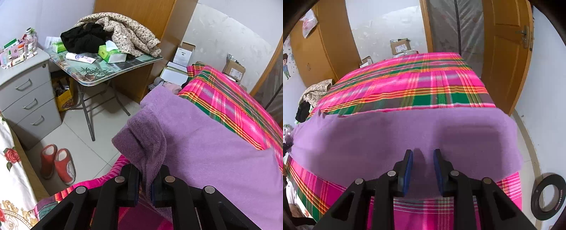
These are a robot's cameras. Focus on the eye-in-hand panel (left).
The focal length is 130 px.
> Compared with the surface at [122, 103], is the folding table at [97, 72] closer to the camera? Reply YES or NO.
YES
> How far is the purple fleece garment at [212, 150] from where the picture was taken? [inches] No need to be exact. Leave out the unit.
5
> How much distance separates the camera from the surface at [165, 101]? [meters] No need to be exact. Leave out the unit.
0.18
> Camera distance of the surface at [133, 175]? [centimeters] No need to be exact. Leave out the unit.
8
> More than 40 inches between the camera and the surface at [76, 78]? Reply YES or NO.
NO
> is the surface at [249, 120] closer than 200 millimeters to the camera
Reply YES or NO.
NO
